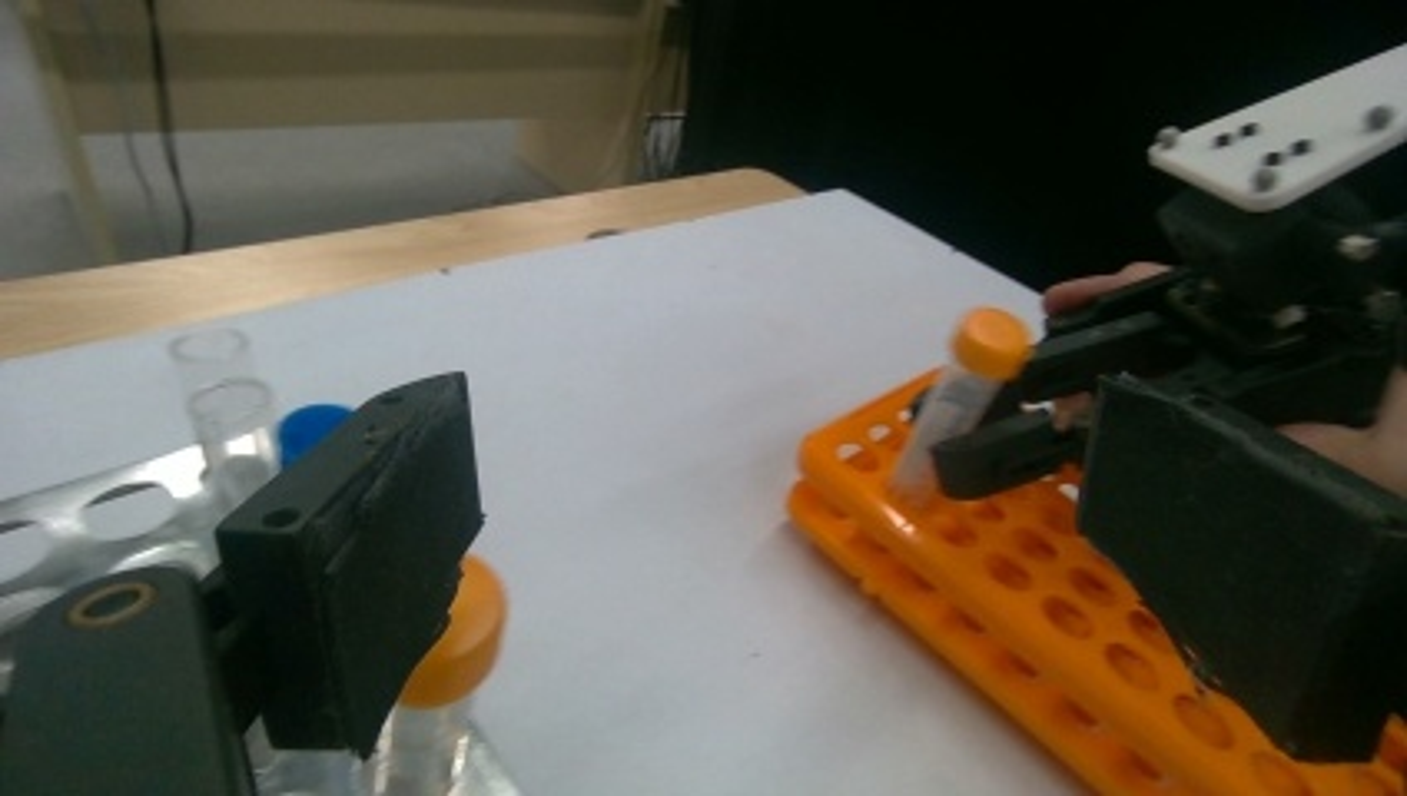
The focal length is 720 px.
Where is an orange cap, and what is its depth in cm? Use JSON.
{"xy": [452, 671], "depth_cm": 10.5}
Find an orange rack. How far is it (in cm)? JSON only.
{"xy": [983, 572], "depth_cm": 24.5}
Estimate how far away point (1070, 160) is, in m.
1.094
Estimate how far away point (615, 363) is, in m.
0.380
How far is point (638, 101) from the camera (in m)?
1.807
